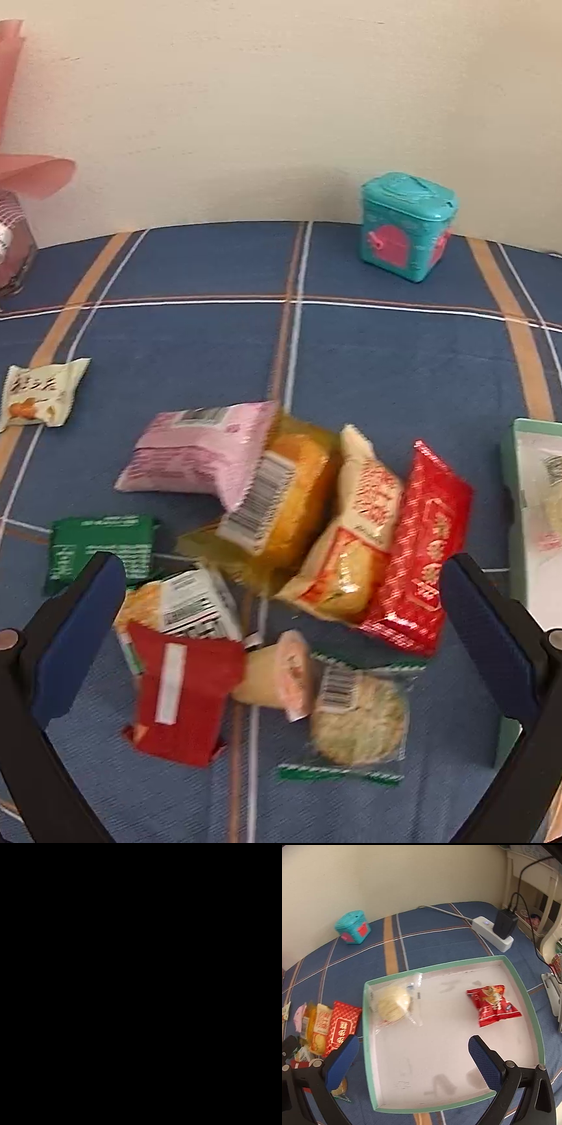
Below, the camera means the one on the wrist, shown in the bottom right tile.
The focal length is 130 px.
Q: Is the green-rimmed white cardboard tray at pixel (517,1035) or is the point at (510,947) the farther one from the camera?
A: the point at (510,947)
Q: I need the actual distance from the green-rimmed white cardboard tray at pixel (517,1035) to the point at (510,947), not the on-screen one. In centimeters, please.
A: around 22.7 centimeters
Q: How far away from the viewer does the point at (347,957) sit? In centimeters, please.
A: around 32.6 centimeters
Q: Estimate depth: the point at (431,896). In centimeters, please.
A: around 39.1 centimeters
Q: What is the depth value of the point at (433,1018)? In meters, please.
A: around 0.217 meters
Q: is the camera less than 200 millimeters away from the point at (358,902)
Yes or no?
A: no
